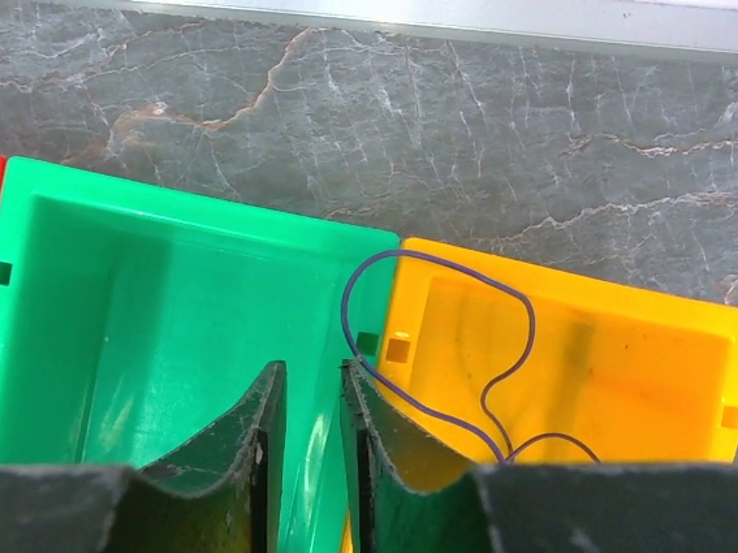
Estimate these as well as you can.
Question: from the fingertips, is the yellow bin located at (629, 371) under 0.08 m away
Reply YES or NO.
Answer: NO

